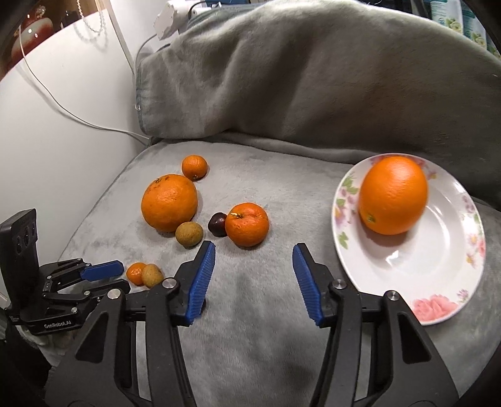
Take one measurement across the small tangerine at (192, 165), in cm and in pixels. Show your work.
Actual size ≈ 3.9 cm
Edge pixels: (184, 157), (204, 177)
Size in pixels = sqrt((204 - 184)^2 + (177 - 157)^2) = 28 px
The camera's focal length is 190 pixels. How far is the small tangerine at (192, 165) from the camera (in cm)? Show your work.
Depth = focal length * actual size / size in pixels = 190 * 3.9 / 28 = 26.5 cm
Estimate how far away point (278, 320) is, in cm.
12.9
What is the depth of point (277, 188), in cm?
22.1
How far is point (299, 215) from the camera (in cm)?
19.0
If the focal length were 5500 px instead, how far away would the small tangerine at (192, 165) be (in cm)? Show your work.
Depth = focal length * actual size / size in pixels = 5500 * 3.9 / 28 = 766.1 cm
